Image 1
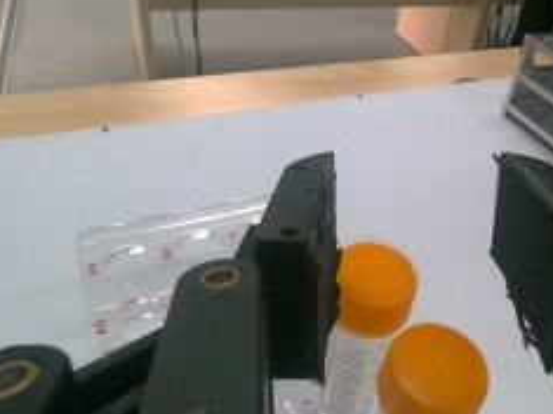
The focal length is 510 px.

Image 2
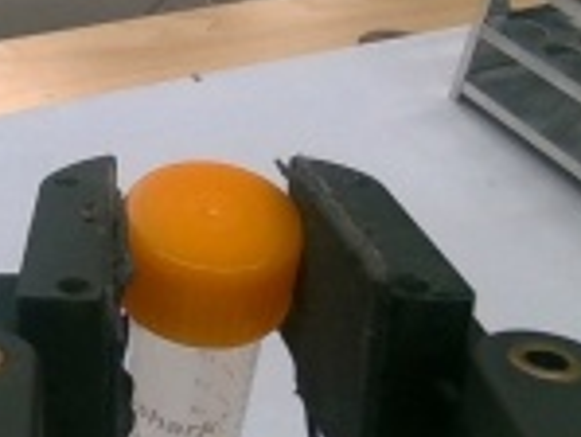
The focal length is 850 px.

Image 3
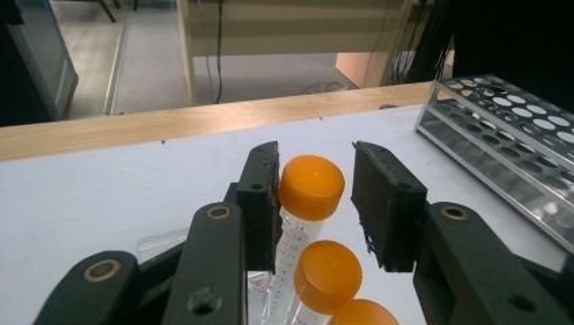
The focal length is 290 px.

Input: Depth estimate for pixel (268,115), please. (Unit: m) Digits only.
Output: 0.425
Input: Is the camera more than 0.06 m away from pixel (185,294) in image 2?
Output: yes
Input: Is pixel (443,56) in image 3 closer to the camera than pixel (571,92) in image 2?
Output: no
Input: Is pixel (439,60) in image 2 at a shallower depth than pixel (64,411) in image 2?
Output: no
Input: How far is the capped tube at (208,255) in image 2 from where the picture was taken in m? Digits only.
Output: 0.093
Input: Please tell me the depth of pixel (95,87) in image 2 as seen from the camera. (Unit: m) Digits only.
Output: 0.430
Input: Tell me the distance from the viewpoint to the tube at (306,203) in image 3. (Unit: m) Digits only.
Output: 0.094
